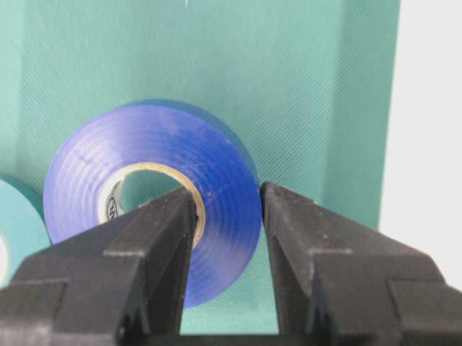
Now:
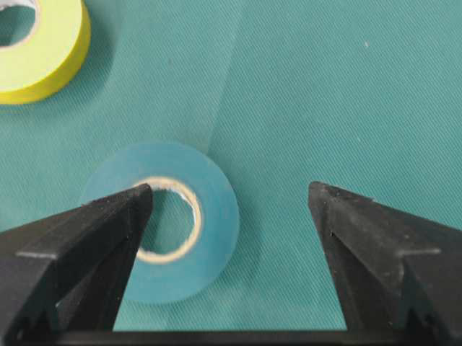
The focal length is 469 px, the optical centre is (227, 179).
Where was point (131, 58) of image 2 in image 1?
out of view
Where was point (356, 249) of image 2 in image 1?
on the gripper
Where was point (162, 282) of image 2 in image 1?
out of view
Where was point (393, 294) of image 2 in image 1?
on the gripper
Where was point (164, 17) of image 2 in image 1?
out of view
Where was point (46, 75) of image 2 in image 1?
out of view
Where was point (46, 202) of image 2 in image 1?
out of view
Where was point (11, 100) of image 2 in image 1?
out of view
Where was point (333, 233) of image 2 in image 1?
on the gripper
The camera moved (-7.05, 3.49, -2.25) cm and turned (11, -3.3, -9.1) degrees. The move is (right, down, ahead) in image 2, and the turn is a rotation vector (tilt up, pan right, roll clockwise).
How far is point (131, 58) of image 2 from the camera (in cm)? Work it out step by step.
Same point in image 1: out of view, so can't triangulate
Depth by eye ≈ 23.7 cm
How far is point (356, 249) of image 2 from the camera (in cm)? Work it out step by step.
Same point in image 1: it moves with the camera, so can't triangulate
Depth by eye ≈ 11.2 cm
